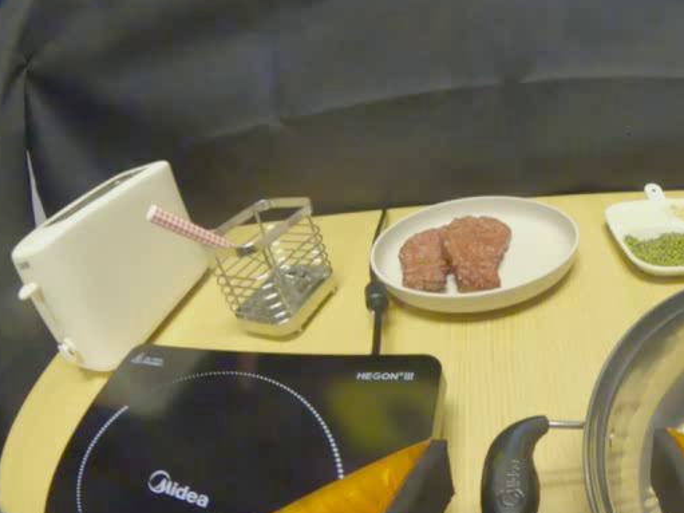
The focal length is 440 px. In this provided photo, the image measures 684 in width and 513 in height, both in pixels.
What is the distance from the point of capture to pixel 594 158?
0.486 m

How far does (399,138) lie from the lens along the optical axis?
56.5 centimetres

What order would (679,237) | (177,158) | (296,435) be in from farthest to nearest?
(177,158)
(679,237)
(296,435)

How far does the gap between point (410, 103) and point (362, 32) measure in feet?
0.435

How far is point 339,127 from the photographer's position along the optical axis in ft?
1.907

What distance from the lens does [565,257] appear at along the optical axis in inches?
13.31

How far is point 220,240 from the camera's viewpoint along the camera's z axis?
0.398 metres

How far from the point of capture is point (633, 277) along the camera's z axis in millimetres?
320

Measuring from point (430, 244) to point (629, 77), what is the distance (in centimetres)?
36.0

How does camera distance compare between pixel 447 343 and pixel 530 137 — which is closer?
pixel 447 343

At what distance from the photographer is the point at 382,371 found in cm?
25.4

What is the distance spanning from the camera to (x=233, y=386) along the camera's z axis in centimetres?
27.5

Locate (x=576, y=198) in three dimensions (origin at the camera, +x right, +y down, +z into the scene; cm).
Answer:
(30.5, -9.0, 49.8)

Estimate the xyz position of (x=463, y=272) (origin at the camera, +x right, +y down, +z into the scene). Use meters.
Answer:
(0.112, 0.017, 0.383)

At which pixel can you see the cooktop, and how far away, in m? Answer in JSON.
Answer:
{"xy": [229, 442], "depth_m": 0.229}

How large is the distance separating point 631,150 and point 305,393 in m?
0.524

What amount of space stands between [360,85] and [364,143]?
0.094 meters

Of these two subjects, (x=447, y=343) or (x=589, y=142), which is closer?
(x=447, y=343)
